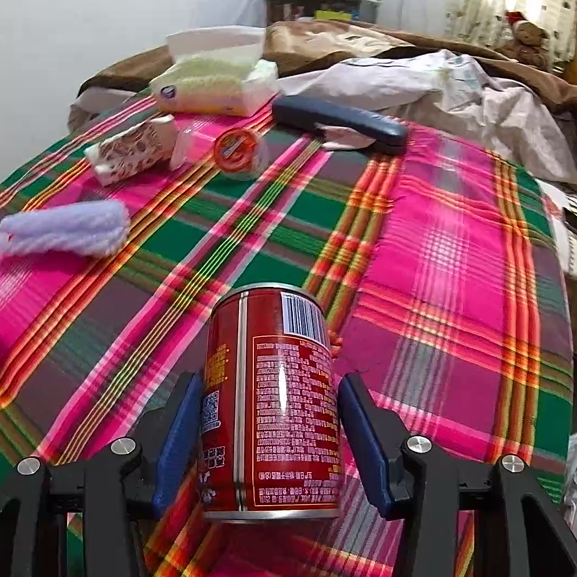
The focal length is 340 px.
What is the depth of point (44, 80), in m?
0.868
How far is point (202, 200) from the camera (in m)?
0.243
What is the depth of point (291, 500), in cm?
8.0
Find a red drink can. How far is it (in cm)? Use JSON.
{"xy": [273, 400], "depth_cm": 9.7}
